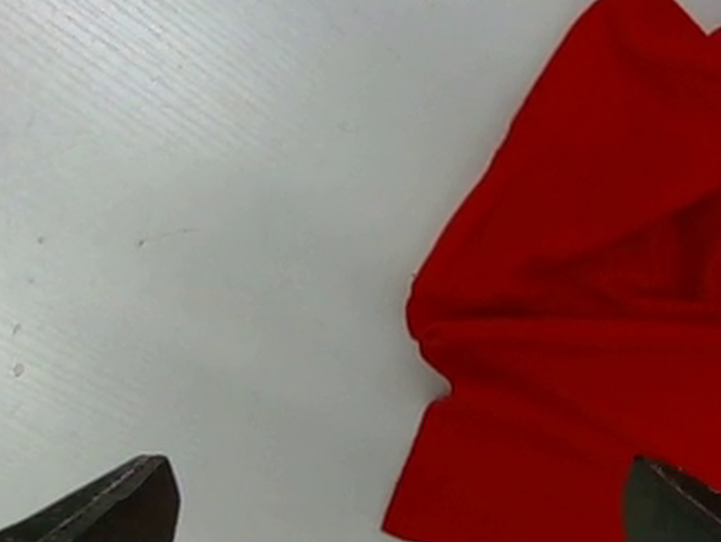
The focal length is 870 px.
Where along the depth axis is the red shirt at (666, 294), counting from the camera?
36.2 cm
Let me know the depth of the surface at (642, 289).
35.9 cm
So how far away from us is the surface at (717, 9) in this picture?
36.3 cm
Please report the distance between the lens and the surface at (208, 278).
34.3 cm
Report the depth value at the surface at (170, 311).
34.2 cm
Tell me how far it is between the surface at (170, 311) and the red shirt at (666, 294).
20.4 cm
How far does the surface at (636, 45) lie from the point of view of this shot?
33.8 cm
